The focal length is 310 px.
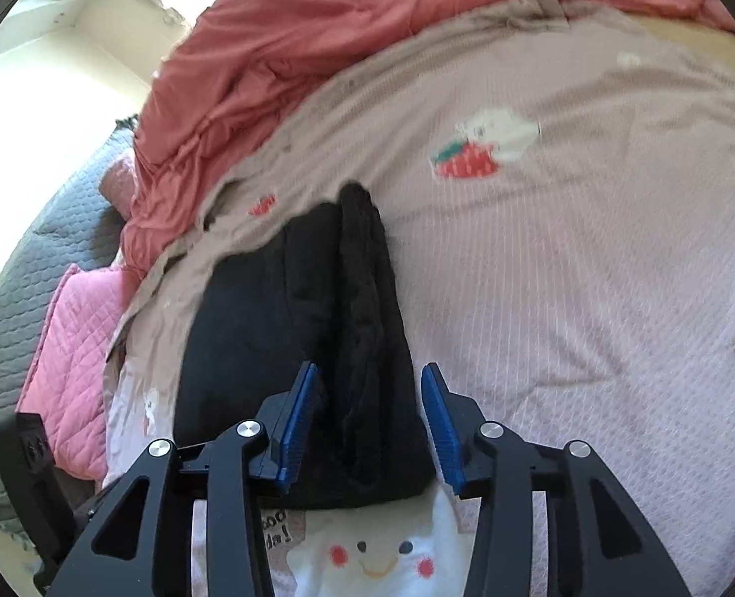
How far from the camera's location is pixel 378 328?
164 millimetres

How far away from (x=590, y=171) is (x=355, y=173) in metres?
0.23

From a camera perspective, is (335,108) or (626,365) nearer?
(626,365)

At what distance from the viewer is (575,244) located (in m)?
0.14

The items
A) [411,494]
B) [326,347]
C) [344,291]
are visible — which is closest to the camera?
[411,494]

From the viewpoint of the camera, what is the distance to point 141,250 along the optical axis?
0.62m

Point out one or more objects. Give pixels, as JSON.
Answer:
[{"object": "grey quilt", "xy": [31, 277]}, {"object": "pink quilted pillow", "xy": [71, 355]}]

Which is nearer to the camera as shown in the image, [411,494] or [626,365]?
[626,365]

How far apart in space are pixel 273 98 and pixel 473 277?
520 millimetres

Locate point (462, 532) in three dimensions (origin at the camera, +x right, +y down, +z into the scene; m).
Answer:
(0.044, 0.109, 0.107)

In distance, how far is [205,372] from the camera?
187 millimetres

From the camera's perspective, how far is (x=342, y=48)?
1.226 feet

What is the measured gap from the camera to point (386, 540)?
12.7cm

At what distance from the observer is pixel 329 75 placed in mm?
446

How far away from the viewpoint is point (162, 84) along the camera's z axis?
409 millimetres

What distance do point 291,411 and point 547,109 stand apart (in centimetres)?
26.8

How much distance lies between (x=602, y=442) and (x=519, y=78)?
0.32 metres

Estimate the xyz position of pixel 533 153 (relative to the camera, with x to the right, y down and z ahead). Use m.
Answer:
(0.118, -0.103, 0.177)
